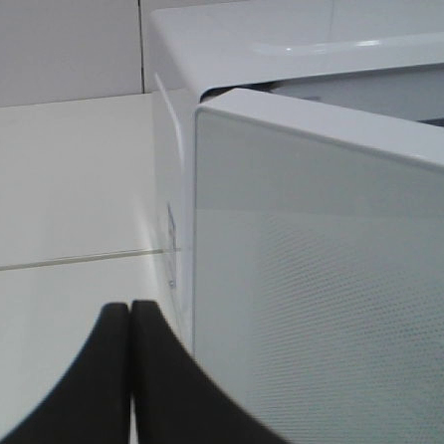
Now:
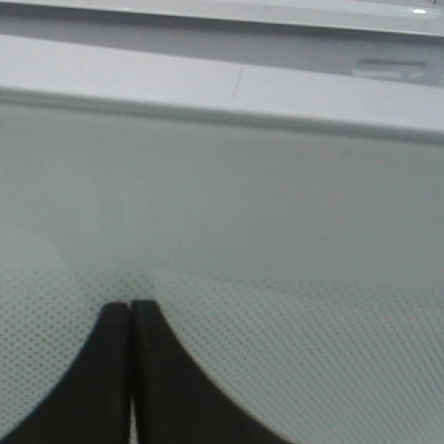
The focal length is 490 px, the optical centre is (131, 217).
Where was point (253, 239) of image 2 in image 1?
out of view
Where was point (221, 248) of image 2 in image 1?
out of view
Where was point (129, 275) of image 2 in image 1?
out of view
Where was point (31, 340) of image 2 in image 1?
out of view
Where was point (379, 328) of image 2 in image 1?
out of view
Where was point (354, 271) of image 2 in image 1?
out of view
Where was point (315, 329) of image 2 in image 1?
out of view
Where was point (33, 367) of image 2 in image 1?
out of view
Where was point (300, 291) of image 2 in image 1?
out of view
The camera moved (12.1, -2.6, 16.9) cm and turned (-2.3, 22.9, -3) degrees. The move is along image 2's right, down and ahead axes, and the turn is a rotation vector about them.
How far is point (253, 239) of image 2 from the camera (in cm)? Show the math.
Same point in image 1: out of view, so can't triangulate
Estimated depth: about 12.1 cm
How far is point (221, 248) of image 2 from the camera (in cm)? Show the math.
Same point in image 1: out of view, so can't triangulate
Estimated depth: about 12.2 cm
